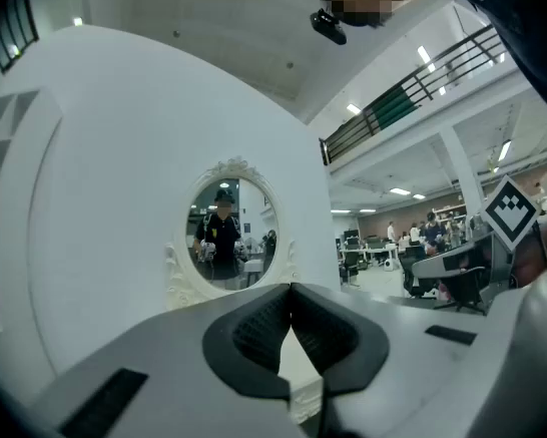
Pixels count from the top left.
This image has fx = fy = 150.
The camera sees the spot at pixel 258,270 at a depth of 32.3 in.
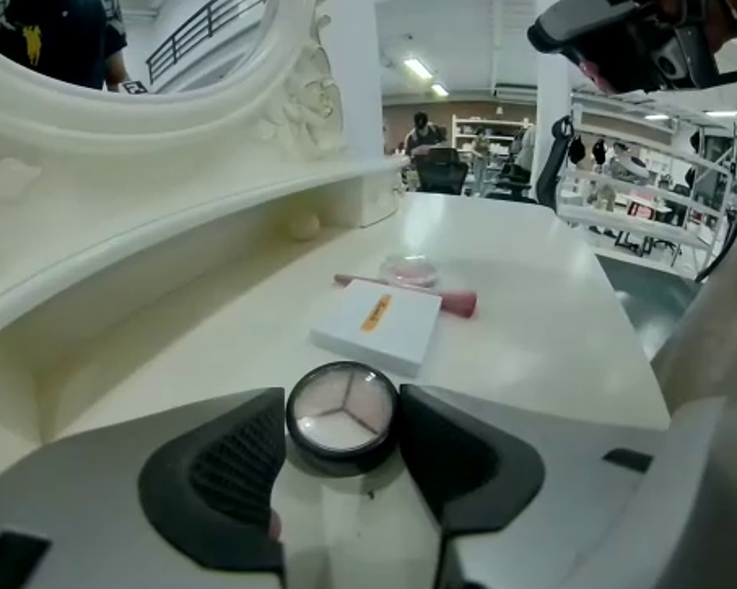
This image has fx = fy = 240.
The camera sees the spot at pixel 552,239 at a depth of 12.0 in.
